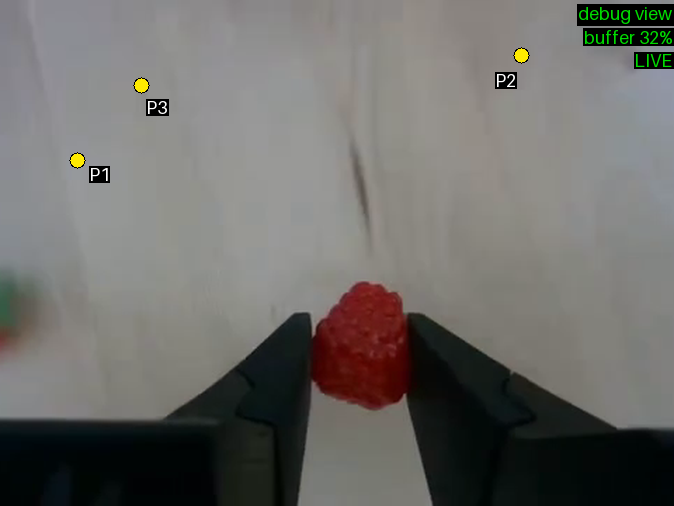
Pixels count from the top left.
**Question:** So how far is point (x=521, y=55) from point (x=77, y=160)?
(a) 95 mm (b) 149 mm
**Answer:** b

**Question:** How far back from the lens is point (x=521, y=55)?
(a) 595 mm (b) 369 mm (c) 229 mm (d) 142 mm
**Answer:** d

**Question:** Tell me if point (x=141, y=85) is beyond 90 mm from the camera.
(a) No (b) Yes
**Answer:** b

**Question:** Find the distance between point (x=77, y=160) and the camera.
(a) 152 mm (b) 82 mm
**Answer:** a

